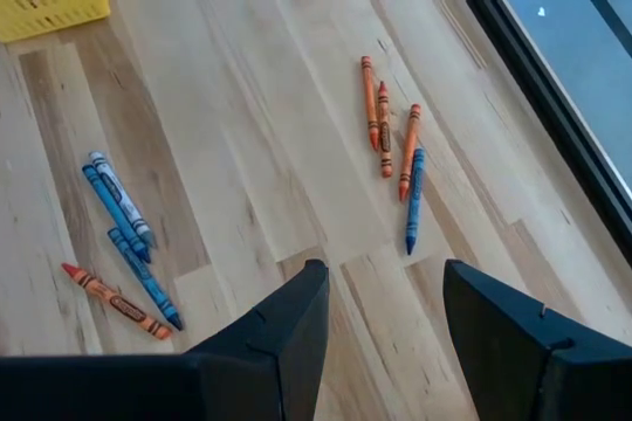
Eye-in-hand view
planar TCP move to the orange-red crayon at [89, 282] (centimetres):
20 to the left, then 9 down
the blue crayon at [142, 273] offset from gripper (L/R) (centimetres):
17 to the left
the orange-red crayon at [89, 282] forward offset from the jaw tips along the gripper's pointing direction (centimetres):
14
